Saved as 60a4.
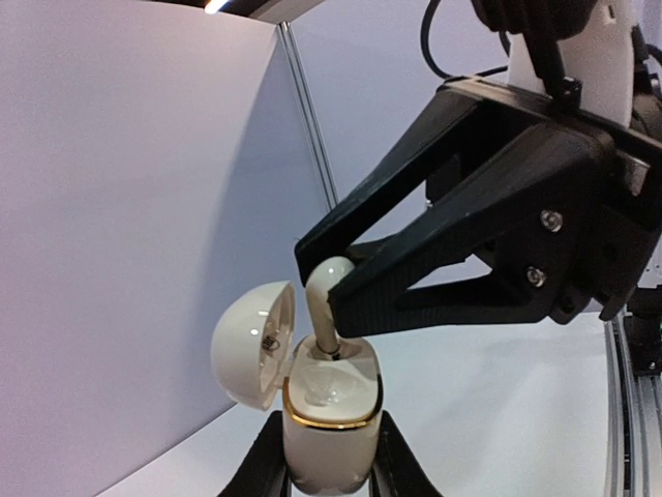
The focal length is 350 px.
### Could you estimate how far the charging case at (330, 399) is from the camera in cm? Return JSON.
{"value_cm": 7.6}

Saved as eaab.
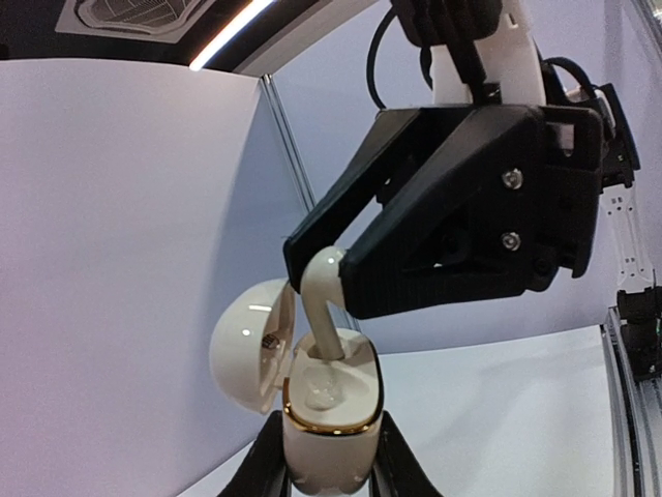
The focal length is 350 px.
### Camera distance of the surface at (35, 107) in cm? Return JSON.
{"value_cm": 48.6}

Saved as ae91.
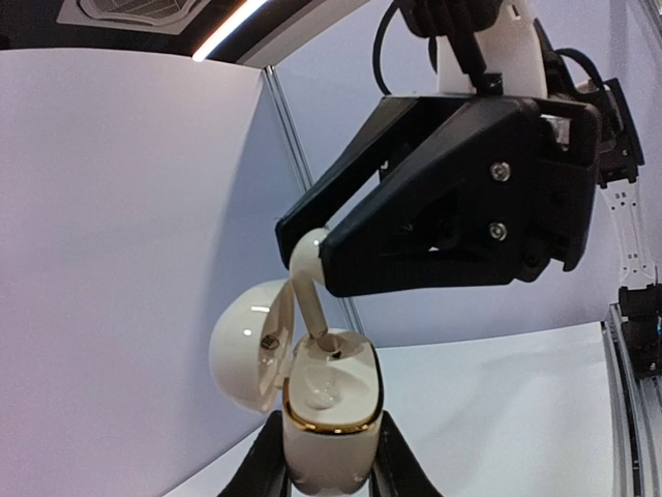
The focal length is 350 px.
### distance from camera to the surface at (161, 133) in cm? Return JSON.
{"value_cm": 70.9}

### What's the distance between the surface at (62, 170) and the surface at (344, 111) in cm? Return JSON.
{"value_cm": 72.6}

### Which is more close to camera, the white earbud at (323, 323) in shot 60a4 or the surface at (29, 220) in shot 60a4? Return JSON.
{"value": "white earbud at (323, 323) in shot 60a4"}

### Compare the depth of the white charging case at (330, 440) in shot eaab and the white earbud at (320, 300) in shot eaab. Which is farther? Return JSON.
{"value": "white earbud"}

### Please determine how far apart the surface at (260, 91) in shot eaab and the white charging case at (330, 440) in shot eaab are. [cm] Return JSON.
{"value_cm": 111.3}

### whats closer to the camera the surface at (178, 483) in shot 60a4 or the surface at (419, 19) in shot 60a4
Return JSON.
{"value": "surface at (178, 483) in shot 60a4"}

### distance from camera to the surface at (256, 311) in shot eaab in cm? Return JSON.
{"value_cm": 8.5}

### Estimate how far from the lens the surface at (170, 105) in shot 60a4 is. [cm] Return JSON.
{"value_cm": 65.8}

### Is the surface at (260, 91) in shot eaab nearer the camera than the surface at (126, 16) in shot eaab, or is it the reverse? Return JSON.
{"value": "surface at (260, 91) in shot eaab"}

